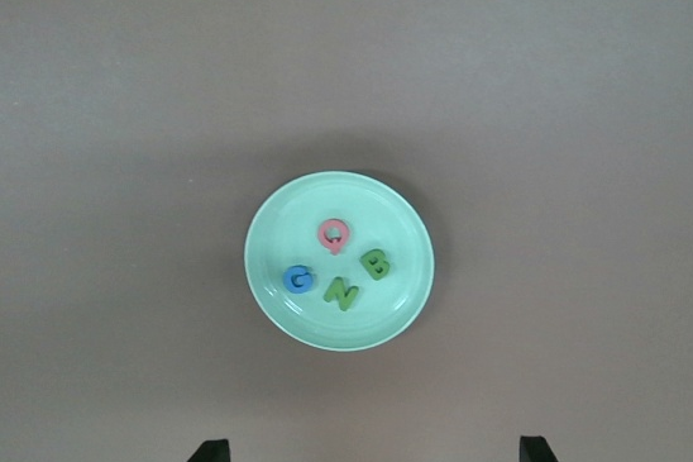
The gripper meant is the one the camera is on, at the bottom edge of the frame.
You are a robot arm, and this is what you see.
To get the tool pointing straight at the green plate at pixel <395, 222>, which way do I go and by how much? Answer: 1 mm right and 66 mm up
Please estimate how far the green plate at pixel <395, 222> lies ahead of the gripper tips along its pointing axis. Answer: 366 mm
